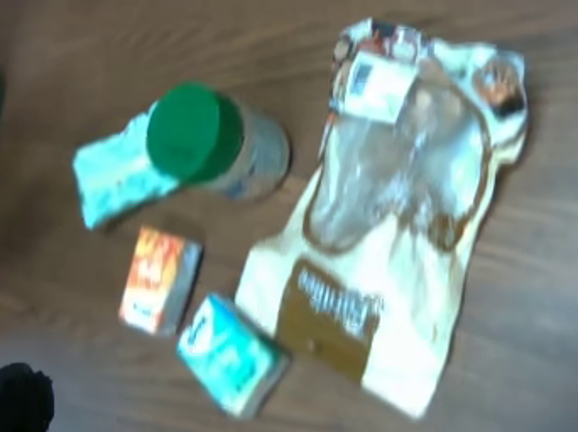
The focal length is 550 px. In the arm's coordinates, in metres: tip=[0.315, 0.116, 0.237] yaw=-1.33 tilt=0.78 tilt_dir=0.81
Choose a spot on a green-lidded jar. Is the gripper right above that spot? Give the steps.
Green-lidded jar: at (217, 144)
Going straight down, the gripper lands at: (540, 337)
Gap right in the picture ≈ -0.173 m
Gap up in the picture ≈ 0.117 m
Picture right, in the arm's axes = (cos(yaw), sin(yaw)) = (cos(-1.33), sin(-1.33)) = (0.238, -0.971)
Picture up, in the arm's axes = (-sin(yaw), cos(yaw)) = (0.971, 0.238)
Move = gap right × picture right + gap up × picture up = -0.173 × (0.238, -0.971) + 0.117 × (0.971, 0.238) = (0.072, 0.196) m
New position = tip + move = (0.315, 0.116) + (0.072, 0.196) = (0.387, 0.312) m
Length of the move = √(0.072² + 0.196²) = 0.209 m
Lined up (within 0.02 m)? 0.209 ≥ 0.02, so no
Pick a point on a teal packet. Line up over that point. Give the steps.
Teal packet: at (235, 358)
Going straight down, the gripper lands at: (540, 337)
Gap right in the picture ≈ -0.196 m
Gap up in the picture ≈ -0.018 m
Picture right, in the arm's axes = (cos(yaw), sin(yaw)) = (cos(-1.33), sin(-1.33)) = (0.238, -0.971)
Picture up, in the arm's axes = (-sin(yaw), cos(yaw)) = (0.971, 0.238)
Move = gap right × picture right + gap up × picture up = -0.196 × (0.238, -0.971) + (-0.018) × (0.971, 0.238) = (-0.064, 0.186) m
New position = tip + move = (0.315, 0.116) + (-0.064, 0.186) = (0.251, 0.302) m
Length of the move = √((-0.064)² + 0.186²) = 0.197 m
Lined up to begin with (within 0.02 m)? 0.197 ≥ 0.02, so no
